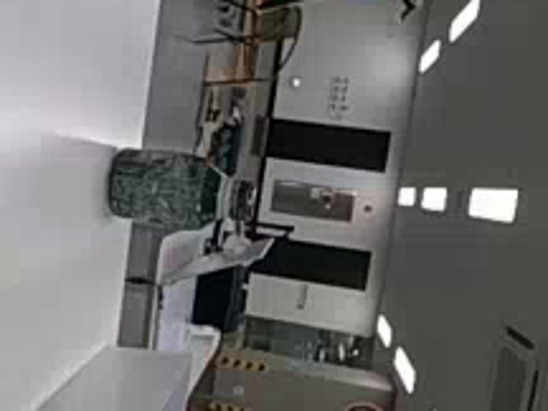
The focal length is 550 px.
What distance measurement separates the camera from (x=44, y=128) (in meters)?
0.351

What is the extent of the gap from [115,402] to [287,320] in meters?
9.244

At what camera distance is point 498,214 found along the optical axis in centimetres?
514.2

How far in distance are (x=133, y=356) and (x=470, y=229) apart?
562.7 centimetres

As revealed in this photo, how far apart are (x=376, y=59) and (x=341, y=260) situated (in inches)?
126.63

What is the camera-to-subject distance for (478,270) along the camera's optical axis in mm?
5374

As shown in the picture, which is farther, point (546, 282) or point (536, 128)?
point (536, 128)

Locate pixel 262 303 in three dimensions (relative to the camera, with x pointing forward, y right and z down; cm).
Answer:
(948.5, -21.6, 169.6)

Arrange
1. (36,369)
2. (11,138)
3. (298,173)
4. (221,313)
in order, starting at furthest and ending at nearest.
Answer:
(298,173) > (221,313) > (36,369) > (11,138)

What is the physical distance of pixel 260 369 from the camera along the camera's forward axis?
7.856 m

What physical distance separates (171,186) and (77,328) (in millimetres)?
149

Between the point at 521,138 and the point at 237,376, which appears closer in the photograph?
the point at 521,138

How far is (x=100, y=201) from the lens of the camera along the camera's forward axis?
0.473 meters

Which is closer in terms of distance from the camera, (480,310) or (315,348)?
(480,310)

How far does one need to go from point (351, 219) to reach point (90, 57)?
8.872 m

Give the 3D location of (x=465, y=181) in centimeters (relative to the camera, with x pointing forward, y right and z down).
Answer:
(616.4, 203.4, -25.1)

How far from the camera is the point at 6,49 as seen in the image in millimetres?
294

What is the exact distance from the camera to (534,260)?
435.2cm

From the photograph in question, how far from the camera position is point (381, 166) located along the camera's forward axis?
8939 mm

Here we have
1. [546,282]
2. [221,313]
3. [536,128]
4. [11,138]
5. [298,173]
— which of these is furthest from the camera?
[298,173]

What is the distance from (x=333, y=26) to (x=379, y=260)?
12.372 feet

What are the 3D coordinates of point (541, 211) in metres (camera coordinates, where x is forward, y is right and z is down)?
(4.380, 2.006, 0.054)

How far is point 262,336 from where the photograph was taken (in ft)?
31.327
